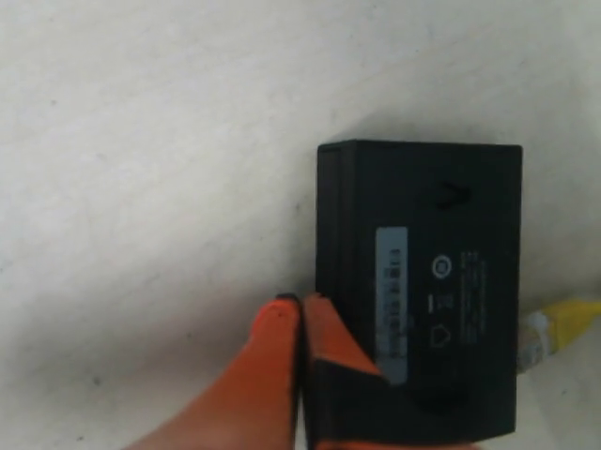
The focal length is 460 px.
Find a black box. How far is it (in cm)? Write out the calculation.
Pixel: (418, 219)
Endpoints: (317, 290), (516, 296)
Apparent size = sqrt((516 - 317)^2 + (296 - 290)^2) = 199 px
True size ≈ 5.1 cm
Distance = focal length * true size / apparent size = 460 * 5.1 / 199 = 11.8 cm
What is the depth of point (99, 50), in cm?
10.9
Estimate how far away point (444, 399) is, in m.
0.112
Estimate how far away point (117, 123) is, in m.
0.111
